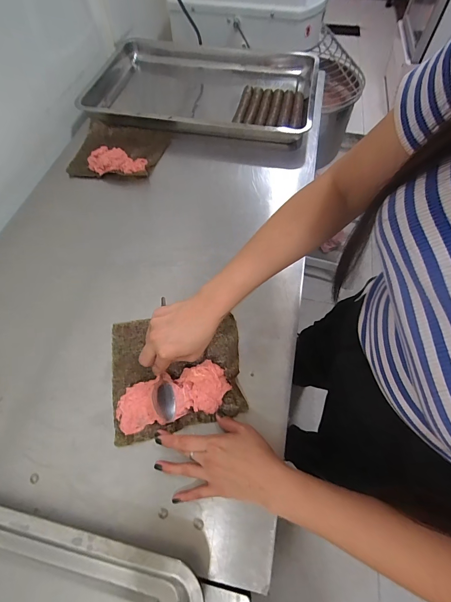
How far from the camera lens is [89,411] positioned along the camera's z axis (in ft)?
1.477

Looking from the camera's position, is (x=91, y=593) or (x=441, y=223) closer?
(x=441, y=223)

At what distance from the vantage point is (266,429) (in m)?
0.431

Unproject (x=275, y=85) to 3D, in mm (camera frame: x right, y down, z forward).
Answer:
(144, -617, 880)

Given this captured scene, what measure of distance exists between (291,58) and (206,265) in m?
0.741

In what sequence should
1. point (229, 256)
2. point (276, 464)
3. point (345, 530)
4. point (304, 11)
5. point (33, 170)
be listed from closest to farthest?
point (345, 530) → point (276, 464) → point (229, 256) → point (33, 170) → point (304, 11)

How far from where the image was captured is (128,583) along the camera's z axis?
0.350 metres

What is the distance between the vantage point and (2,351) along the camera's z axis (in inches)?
19.51

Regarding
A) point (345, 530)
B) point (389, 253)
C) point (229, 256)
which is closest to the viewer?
point (389, 253)

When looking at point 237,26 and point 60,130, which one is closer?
point 60,130

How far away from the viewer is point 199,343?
376mm

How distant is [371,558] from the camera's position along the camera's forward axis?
0.280m

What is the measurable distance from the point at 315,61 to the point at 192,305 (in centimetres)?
87.8

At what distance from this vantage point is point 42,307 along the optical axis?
21.41 inches

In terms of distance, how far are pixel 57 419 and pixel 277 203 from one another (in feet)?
1.831

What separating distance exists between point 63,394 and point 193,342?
242 millimetres

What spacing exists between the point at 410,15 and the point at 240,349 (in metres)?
2.598

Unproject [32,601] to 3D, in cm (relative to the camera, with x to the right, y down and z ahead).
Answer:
(-21.2, 33.1, 33.8)

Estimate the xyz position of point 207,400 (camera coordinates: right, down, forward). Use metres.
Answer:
(-0.025, 0.141, 0.434)

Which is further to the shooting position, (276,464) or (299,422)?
(299,422)

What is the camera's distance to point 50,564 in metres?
0.356

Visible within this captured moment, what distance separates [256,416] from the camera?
1.448ft

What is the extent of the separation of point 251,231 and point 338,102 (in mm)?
862
